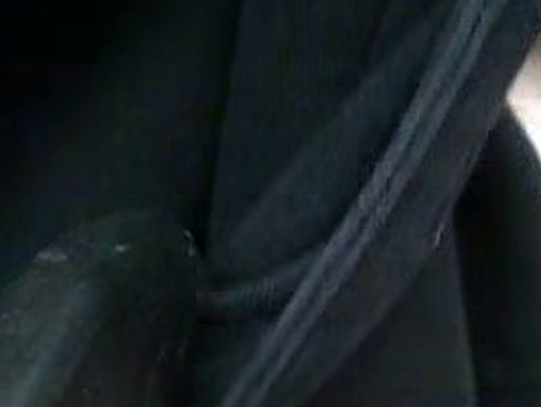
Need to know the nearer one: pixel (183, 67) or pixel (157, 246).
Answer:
Pixel (157, 246)
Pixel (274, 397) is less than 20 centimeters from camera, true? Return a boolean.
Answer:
True
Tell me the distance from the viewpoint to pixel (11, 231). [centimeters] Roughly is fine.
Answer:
11 centimeters
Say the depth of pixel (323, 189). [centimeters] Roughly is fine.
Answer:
9 centimeters
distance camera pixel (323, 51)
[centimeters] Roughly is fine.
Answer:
10 centimeters
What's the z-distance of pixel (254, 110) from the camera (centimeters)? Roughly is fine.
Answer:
10 centimeters
